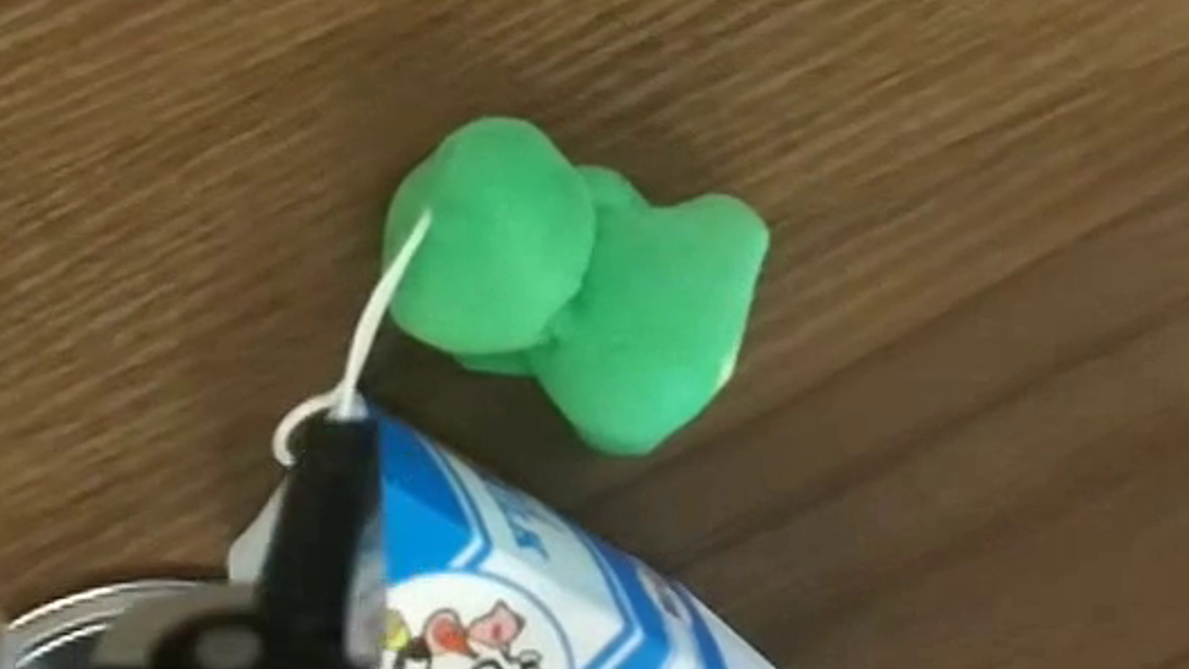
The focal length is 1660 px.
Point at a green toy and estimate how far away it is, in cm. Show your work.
Position in the image: (584, 285)
Endpoints: (387, 222), (737, 350)
Size in the image = sqrt((737 - 387)**2 + (350 - 222)**2) = 373 px
Physical size ~ 6.1 cm
Distance from the camera = focal length * physical size / size in the image = 1660 * 6.1 / 373 = 27.1 cm
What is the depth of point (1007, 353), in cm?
32.1
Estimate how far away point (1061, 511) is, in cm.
33.5
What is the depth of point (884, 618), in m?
0.334
